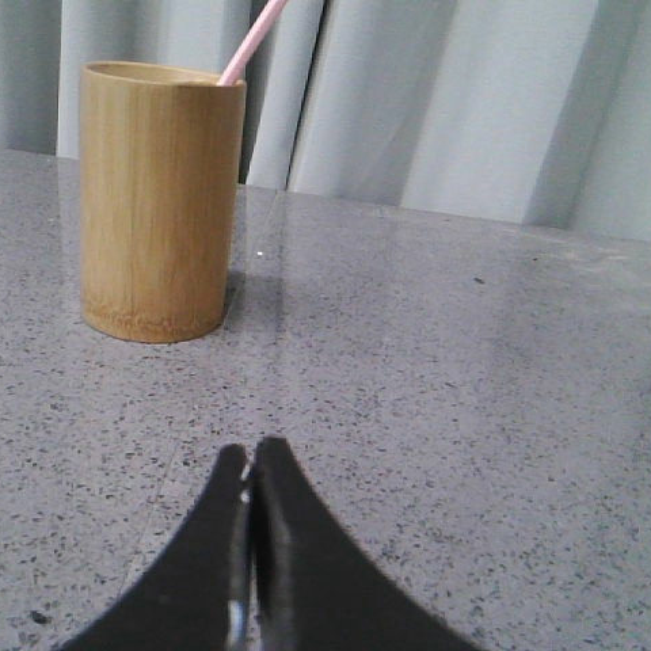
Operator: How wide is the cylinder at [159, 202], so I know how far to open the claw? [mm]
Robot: 75 mm
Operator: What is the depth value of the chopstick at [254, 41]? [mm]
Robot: 337 mm
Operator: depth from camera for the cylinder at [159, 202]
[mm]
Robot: 310 mm
